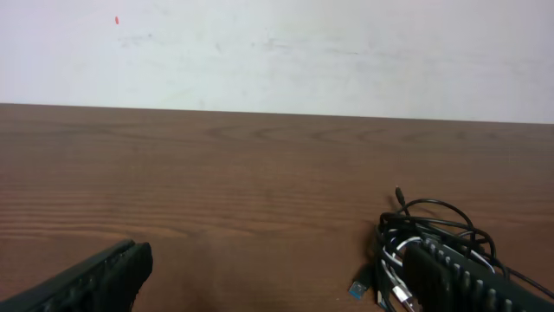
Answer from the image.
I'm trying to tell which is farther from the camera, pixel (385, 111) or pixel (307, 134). pixel (385, 111)
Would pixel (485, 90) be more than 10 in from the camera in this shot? Yes.
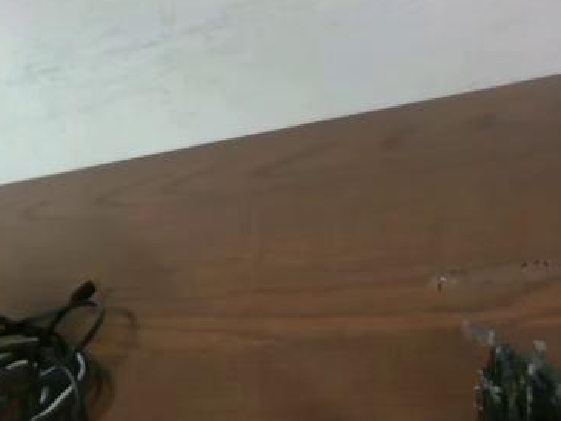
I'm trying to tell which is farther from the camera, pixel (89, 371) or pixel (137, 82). pixel (137, 82)
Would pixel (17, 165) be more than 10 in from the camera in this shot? Yes.
